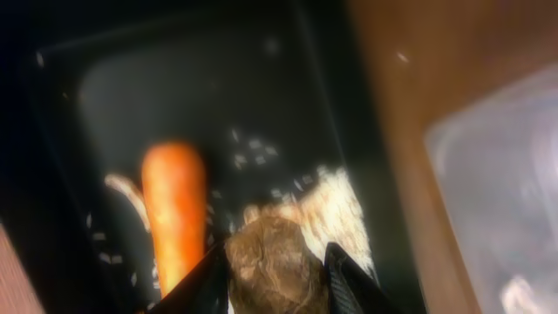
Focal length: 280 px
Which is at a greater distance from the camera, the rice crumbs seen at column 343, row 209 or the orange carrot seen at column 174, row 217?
the rice crumbs
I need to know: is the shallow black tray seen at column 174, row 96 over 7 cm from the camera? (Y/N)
Y
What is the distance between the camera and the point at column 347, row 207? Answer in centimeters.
19.4 cm
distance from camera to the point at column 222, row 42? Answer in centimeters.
17.4 cm
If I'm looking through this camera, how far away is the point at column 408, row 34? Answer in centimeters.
19.9 cm
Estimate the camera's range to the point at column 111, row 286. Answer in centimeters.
17.1 cm
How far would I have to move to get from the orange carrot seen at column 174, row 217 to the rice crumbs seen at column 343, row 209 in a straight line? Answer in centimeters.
10.9 cm
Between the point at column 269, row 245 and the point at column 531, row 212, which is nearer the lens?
the point at column 269, row 245
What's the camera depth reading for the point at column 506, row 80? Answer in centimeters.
21.6 cm
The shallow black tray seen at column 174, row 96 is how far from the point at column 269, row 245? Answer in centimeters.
12.1 cm
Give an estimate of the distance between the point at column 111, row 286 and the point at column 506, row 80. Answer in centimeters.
31.4 cm
